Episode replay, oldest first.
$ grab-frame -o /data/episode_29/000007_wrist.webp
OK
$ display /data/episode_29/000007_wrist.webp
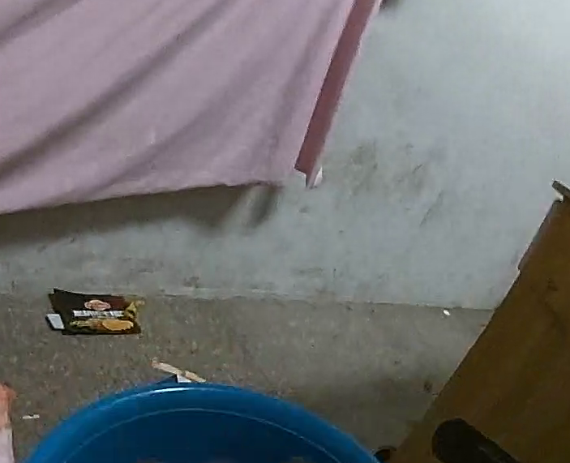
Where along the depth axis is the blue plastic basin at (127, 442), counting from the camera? The estimated depth of the blue plastic basin at (127, 442) from the camera is 1.0ft.
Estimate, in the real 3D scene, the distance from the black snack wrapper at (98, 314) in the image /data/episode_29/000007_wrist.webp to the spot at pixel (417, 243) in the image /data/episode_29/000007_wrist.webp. The Euclidean distance from the black snack wrapper at (98, 314) in the image /data/episode_29/000007_wrist.webp to the spot at pixel (417, 243) in the image /data/episode_29/000007_wrist.webp measures 3.7ft.
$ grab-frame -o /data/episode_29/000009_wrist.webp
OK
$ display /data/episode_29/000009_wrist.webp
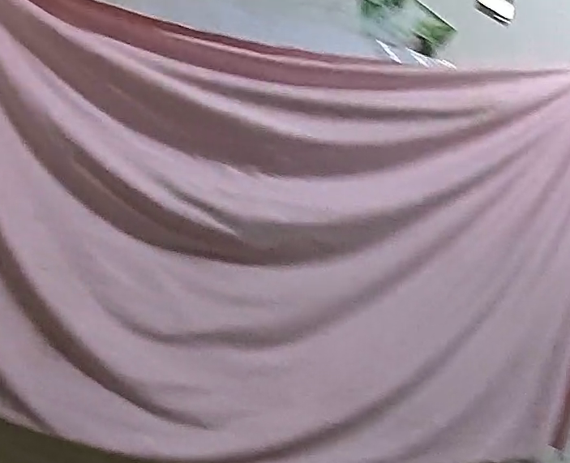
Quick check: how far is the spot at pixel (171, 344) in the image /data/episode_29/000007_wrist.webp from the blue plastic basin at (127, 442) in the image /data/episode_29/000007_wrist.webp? Taking depth into account, the spot at pixel (171, 344) in the image /data/episode_29/000007_wrist.webp and the blue plastic basin at (127, 442) in the image /data/episode_29/000007_wrist.webp are 2.7ft apart.
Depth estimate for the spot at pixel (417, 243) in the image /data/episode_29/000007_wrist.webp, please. The camera sees the spot at pixel (417, 243) in the image /data/episode_29/000007_wrist.webp at a depth of 5.7ft.
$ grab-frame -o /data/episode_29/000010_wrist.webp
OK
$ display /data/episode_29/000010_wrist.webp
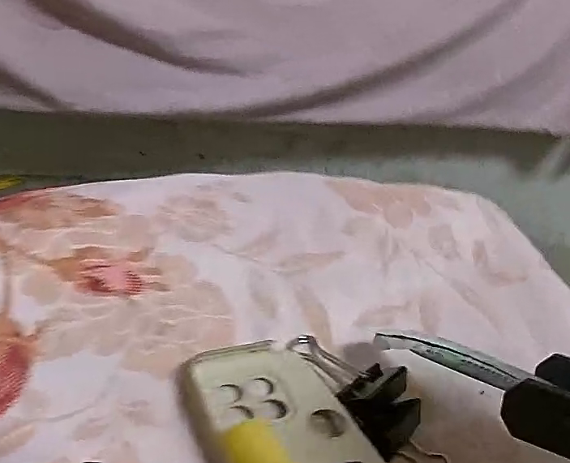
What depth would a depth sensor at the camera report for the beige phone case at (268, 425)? The z-distance from the camera to the beige phone case at (268, 425) is 0.4ft.
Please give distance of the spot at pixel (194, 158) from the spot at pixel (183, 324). The straight-line distance between the spot at pixel (194, 158) and the spot at pixel (183, 324) is 3.2ft.
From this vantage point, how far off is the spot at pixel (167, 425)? The estimated depth of the spot at pixel (167, 425) from the camera is 0.4ft.
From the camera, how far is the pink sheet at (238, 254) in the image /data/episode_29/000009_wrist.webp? The z-distance from the camera to the pink sheet at (238, 254) in the image /data/episode_29/000009_wrist.webp is 3.4ft.
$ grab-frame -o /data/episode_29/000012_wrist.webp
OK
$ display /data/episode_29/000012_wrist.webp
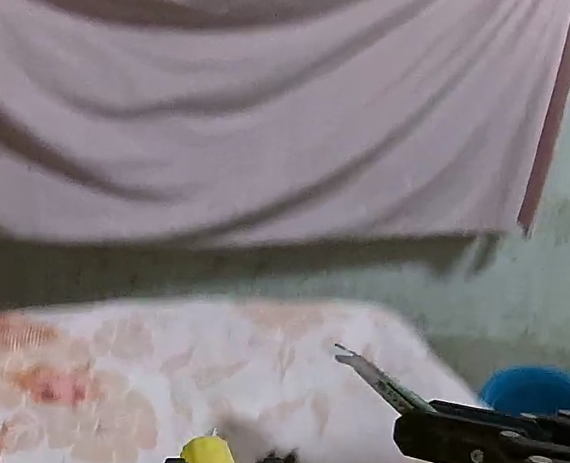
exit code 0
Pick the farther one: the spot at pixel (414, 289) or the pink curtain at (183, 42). Of the spot at pixel (414, 289) and the pink curtain at (183, 42), the more distant from the viewpoint is the spot at pixel (414, 289).
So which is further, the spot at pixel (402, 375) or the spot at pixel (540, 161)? From the camera's viewpoint, the farther of the spot at pixel (402, 375) and the spot at pixel (540, 161) is the spot at pixel (540, 161).
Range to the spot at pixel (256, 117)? From the lens, the spot at pixel (256, 117) is about 3.3ft away.
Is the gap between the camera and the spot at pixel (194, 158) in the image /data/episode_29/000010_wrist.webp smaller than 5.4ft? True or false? true
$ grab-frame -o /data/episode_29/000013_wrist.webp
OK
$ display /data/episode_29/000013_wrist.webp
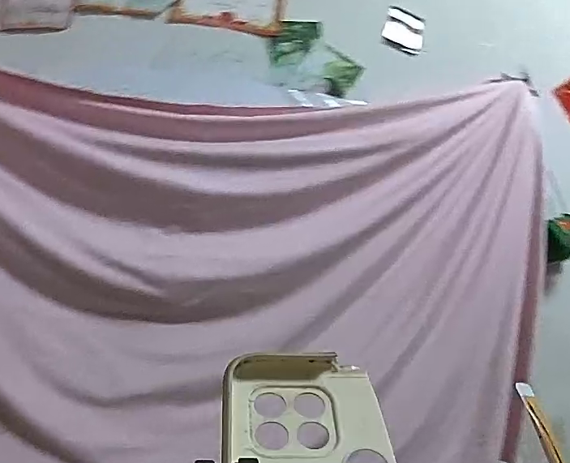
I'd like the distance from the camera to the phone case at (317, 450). The phone case at (317, 450) appears at a camera distance of 0.4ft.
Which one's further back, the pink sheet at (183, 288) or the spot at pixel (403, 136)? Comparing how far the pink sheet at (183, 288) and the spot at pixel (403, 136) are from the camera, the farther is the spot at pixel (403, 136).
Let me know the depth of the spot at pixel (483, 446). The range from the camera to the spot at pixel (483, 446) is 3.7ft.
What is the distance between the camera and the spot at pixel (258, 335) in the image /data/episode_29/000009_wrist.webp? The estimated depth of the spot at pixel (258, 335) in the image /data/episode_29/000009_wrist.webp from the camera is 3.4ft.
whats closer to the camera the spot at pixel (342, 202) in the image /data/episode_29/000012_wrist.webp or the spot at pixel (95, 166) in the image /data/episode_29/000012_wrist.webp Of the spot at pixel (342, 202) in the image /data/episode_29/000012_wrist.webp and the spot at pixel (95, 166) in the image /data/episode_29/000012_wrist.webp, the shallower in depth is the spot at pixel (95, 166) in the image /data/episode_29/000012_wrist.webp.
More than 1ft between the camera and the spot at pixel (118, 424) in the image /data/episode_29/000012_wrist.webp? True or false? false
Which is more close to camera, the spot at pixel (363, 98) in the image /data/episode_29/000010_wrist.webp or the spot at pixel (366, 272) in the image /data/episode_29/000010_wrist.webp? Checking the spot at pixel (363, 98) in the image /data/episode_29/000010_wrist.webp against the spot at pixel (366, 272) in the image /data/episode_29/000010_wrist.webp, the one with less depth is the spot at pixel (366, 272) in the image /data/episode_29/000010_wrist.webp.
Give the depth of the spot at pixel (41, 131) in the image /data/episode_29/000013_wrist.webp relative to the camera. The spot at pixel (41, 131) in the image /data/episode_29/000013_wrist.webp lies at roughly 3.2ft from the camera.
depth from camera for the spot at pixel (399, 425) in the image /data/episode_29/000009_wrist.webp The distance from the camera to the spot at pixel (399, 425) in the image /data/episode_29/000009_wrist.webp is 3.4ft.
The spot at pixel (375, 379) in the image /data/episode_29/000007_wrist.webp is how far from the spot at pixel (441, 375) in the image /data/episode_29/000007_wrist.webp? Straight-line distance, the spot at pixel (441, 375) in the image /data/episode_29/000007_wrist.webp to the spot at pixel (375, 379) in the image /data/episode_29/000007_wrist.webp: 1.0ft.
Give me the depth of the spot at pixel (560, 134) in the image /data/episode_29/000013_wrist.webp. The spot at pixel (560, 134) in the image /data/episode_29/000013_wrist.webp sits 4.7ft from the camera.
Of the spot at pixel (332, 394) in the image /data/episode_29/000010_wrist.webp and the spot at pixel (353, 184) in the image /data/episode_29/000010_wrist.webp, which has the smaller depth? Between the spot at pixel (353, 184) in the image /data/episode_29/000010_wrist.webp and the spot at pixel (332, 394) in the image /data/episode_29/000010_wrist.webp, the nearer to the camera turns out to be the spot at pixel (332, 394) in the image /data/episode_29/000010_wrist.webp.
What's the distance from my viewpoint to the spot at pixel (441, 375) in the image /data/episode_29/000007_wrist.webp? Relative to the camera, the spot at pixel (441, 375) in the image /data/episode_29/000007_wrist.webp sits at a depth of 5.0ft.
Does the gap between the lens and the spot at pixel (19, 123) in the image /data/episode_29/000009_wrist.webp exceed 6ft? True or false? false
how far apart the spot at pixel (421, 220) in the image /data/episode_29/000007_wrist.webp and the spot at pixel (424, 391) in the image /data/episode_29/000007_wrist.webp The real-world distance between the spot at pixel (421, 220) in the image /data/episode_29/000007_wrist.webp and the spot at pixel (424, 391) in the image /data/episode_29/000007_wrist.webp is approximately 1.9ft.
